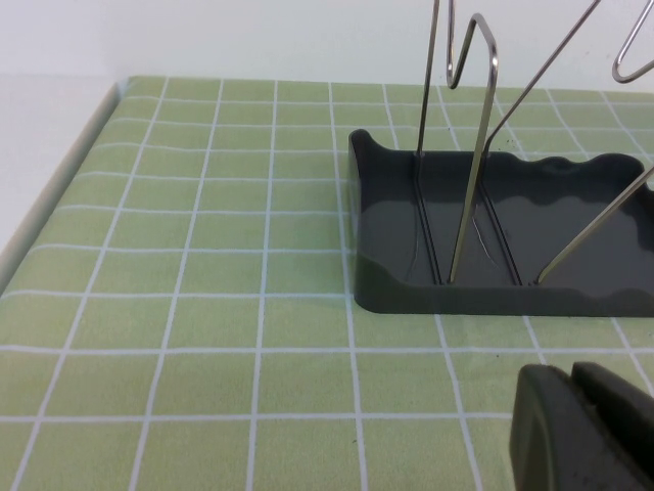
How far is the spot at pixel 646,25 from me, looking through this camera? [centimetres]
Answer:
I'd say 54.6 centimetres.
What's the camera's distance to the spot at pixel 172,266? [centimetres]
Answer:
Somewhere near 36.9 centimetres.
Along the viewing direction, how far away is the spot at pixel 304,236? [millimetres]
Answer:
Maybe 396 millimetres.
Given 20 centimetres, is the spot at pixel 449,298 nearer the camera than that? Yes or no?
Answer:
No
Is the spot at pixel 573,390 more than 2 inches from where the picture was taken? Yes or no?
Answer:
Yes
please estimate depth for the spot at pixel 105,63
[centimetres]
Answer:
Maybe 56.7 centimetres.
